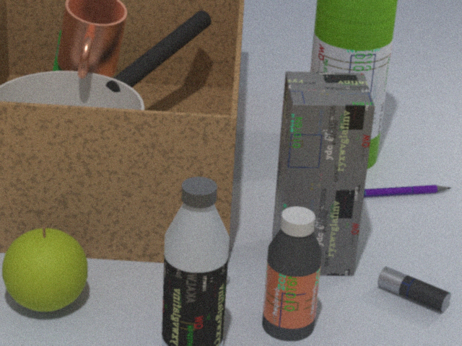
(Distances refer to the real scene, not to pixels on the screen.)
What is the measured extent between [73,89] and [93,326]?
1.133ft

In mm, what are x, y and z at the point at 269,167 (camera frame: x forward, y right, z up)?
(1420, 44, 6)

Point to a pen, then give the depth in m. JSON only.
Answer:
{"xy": [403, 190], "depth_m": 1.377}

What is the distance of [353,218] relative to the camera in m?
1.206

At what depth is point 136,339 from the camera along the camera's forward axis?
1136mm

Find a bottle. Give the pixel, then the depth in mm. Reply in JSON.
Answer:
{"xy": [292, 277], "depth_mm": 1109}

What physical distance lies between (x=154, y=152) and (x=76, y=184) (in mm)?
85

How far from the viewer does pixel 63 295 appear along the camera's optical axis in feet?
3.721

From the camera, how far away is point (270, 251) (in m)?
1.117

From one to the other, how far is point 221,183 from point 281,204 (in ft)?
0.210

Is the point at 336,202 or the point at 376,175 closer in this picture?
the point at 336,202

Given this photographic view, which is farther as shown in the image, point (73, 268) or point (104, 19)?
point (104, 19)

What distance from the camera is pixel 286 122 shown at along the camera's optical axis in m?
1.179

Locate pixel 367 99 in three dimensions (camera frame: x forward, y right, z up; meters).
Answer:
(1.154, 0.128, 0.069)

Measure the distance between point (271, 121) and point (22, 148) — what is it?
42.0 centimetres

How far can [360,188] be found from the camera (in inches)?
46.79

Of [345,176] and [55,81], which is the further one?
[55,81]

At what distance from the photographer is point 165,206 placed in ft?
3.969

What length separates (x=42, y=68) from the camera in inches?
62.10
